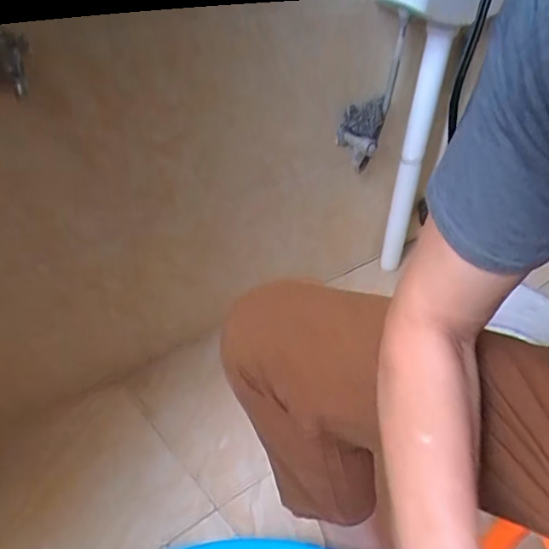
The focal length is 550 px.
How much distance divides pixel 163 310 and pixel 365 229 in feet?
1.688

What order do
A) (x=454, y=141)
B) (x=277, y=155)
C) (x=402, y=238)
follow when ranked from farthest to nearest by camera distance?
(x=402, y=238) → (x=277, y=155) → (x=454, y=141)

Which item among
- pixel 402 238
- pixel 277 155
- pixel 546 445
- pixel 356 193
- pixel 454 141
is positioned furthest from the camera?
pixel 402 238

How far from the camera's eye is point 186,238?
97.5 cm

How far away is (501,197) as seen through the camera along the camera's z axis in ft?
1.001

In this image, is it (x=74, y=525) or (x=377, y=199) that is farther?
(x=377, y=199)

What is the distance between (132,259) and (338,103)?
516mm

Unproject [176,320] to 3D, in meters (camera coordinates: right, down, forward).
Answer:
(-0.188, 0.090, 1.054)

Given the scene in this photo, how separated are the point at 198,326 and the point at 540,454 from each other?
2.419ft

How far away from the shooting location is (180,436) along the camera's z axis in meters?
0.896

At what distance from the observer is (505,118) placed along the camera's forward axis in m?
0.284

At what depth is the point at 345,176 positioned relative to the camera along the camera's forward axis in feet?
3.689

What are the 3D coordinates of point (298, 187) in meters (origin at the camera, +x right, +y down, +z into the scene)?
(0.049, -0.175, 1.108)

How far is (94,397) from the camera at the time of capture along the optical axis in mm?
906

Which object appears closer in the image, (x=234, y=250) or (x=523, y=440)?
(x=523, y=440)

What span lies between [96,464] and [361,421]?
0.537 m

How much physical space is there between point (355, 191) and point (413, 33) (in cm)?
31.9

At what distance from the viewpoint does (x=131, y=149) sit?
2.435ft

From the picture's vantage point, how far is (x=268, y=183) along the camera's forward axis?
1041mm

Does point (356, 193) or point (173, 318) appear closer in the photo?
point (173, 318)

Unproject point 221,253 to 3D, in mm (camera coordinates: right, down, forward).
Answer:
(-103, -40, 1056)

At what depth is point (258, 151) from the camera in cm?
97.2

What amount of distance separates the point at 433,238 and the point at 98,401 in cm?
70.4
